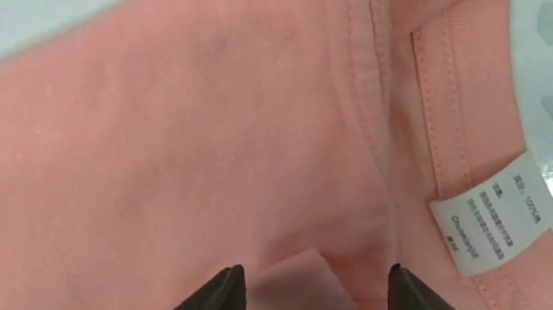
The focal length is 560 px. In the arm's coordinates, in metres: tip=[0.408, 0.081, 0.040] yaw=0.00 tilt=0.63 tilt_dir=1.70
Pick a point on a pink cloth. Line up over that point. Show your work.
Pink cloth: at (275, 106)
Going straight down, the gripper lands at: (318, 268)
Error right in the picture: about -0.013 m
Error up in the picture: about 0.045 m
Picture right, in the arm's axes = (cos(yaw), sin(yaw)) = (cos(0.00), sin(0.00)) = (1.000, 0.000)
Picture up, in the arm's axes = (-sin(yaw), cos(yaw)) = (0.000, 1.000)
Move = error right * picture right + error up * picture up = -0.013 * (1.000, 0.000) + 0.045 * (0.000, 1.000) = (-0.013, 0.045) m
Target = tip + move = (0.408, 0.081) + (-0.013, 0.045) = (0.395, 0.126) m
Distance to move = sqrt((-0.013)^2 + 0.045^2) = 0.047 m
Lined up before the move (within 0.02 m)? 0.047 >= 0.02, so no
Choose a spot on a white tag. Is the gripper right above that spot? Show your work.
White tag: at (488, 223)
Going straight down, the gripper lands at: (318, 268)
Error right in the picture: about 0.049 m
Error up in the picture: about 0.012 m
Picture right, in the arm's axes = (cos(yaw), sin(yaw)) = (cos(0.00), sin(0.00)) = (1.000, 0.000)
Picture up, in the arm's axes = (-sin(yaw), cos(yaw)) = (0.000, 1.000)
Move = error right * picture right + error up * picture up = 0.049 * (1.000, 0.000) + 0.012 * (0.000, 1.000) = (0.049, 0.012) m
Target = tip + move = (0.408, 0.081) + (0.049, 0.012) = (0.457, 0.093) m
Distance to move = sqrt(0.049^2 + 0.012^2) = 0.050 m
Lined up (within 0.02 m)? 0.050 >= 0.02, so no
